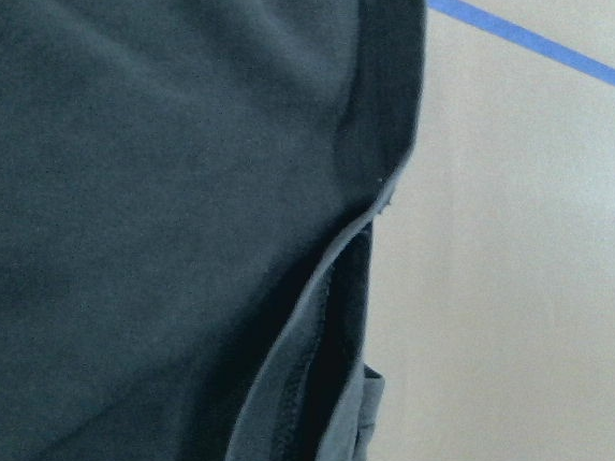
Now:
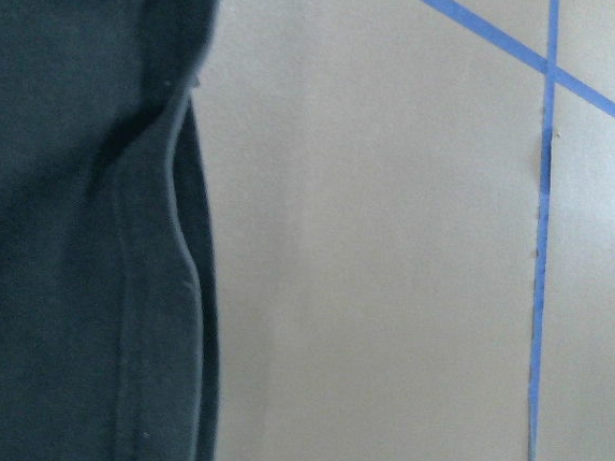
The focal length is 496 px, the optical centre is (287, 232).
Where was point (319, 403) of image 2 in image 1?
[482, 436]
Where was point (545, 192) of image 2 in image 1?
out of view
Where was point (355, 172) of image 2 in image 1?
[499, 224]
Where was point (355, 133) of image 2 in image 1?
[496, 189]
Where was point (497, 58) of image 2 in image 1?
[614, 99]
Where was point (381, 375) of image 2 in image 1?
[532, 408]
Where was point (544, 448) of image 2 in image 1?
out of view
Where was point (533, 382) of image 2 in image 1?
out of view
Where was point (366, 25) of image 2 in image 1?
[499, 89]
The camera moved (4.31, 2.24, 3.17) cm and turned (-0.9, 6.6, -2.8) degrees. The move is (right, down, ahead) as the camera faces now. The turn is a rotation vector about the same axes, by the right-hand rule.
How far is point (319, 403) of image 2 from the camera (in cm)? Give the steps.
Match in image 1: (482, 436)
Lens distortion: small
Without the rotation = (482, 436) rotated by (0.9, -6.6, 2.8) degrees = (408, 427)
Shift in x = 408 − 319 = 89 px
Pixels from centre = 408 − 287 = 121 px
Depth = (focal length × move right − pixels from centre × move ahead) ÷ shift = (496 × 4.31 − 121 × 3.17) ÷ 89 = (2137.76 − 383.57) ÷ 89 = 1754.19 ÷ 89 = 19.7 cm
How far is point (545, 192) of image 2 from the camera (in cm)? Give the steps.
Match in image 1: out of view, so can't triangulate
Estimated depth ≈ 29.1 cm
